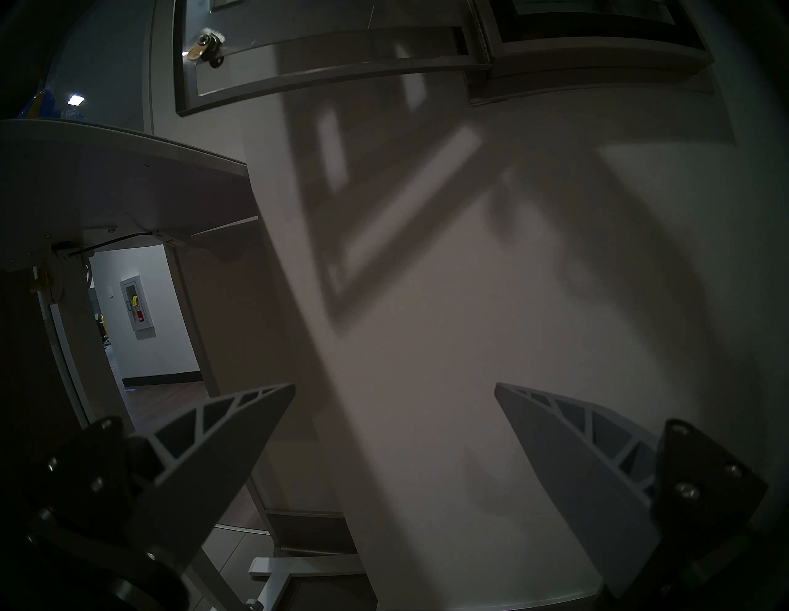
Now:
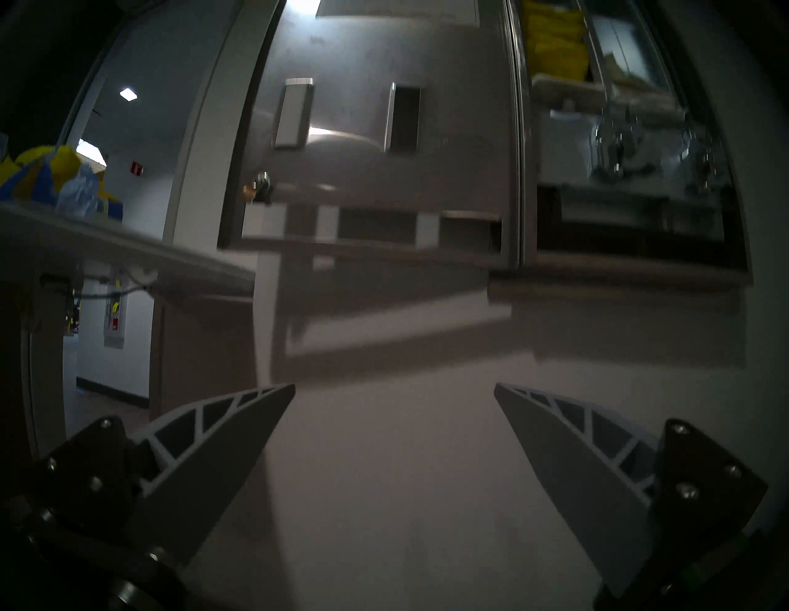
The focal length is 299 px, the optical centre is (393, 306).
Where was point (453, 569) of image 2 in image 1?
[502, 380]
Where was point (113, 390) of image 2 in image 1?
[161, 375]
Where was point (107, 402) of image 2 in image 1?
[160, 388]
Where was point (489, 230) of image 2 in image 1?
[452, 37]
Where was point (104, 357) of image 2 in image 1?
[141, 350]
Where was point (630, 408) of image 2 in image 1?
[636, 185]
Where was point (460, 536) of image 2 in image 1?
[500, 344]
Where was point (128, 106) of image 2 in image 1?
[78, 111]
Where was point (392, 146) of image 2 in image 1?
out of view
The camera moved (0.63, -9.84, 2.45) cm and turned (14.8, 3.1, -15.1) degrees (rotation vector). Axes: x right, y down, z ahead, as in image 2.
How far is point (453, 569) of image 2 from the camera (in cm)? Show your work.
In image 1: (502, 380)
Lens distortion: too large to triangulate
Depth by eye ~ 31.0 cm
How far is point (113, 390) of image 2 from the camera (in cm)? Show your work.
In image 1: (161, 375)
Lens distortion: too large to triangulate
Depth by eye ~ 251.4 cm
